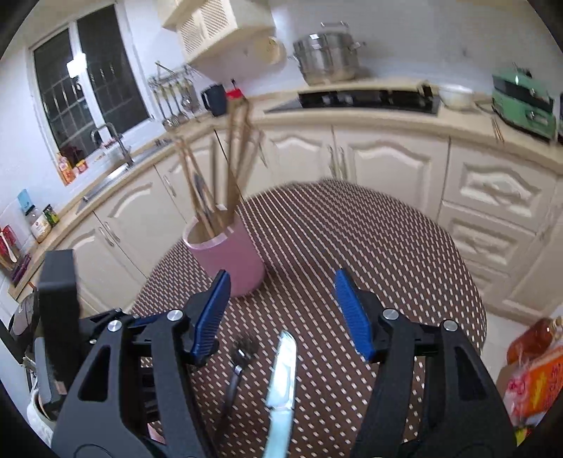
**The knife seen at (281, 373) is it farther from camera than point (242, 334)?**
No.

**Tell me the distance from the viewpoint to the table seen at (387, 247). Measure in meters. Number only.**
0.305

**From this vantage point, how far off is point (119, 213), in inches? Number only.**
36.1

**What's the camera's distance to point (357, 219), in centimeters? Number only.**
37.1

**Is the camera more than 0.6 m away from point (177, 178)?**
Yes.

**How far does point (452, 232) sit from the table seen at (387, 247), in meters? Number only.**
0.523

